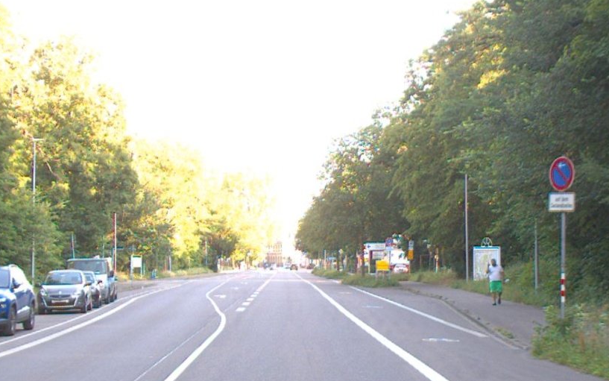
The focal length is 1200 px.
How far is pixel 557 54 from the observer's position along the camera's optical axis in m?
38.3

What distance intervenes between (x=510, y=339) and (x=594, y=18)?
10.9 m

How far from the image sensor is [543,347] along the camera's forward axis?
22102 mm

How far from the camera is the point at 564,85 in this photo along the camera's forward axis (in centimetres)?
3464

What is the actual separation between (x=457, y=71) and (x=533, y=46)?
33536mm

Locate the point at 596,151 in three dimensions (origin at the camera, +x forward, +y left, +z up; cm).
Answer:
(3534, -858, 108)

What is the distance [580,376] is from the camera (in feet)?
58.5

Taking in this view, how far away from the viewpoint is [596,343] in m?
19.0

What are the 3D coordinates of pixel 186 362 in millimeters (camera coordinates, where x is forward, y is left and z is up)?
(19234, 1887, -2631)

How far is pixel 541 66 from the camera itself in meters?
37.6

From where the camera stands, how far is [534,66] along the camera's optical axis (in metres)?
37.1

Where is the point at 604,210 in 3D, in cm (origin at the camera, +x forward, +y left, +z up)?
(3878, -970, -61)

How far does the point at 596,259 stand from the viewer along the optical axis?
3718 centimetres

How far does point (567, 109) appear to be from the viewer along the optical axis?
34.6 m

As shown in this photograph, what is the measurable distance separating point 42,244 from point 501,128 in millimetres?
42715
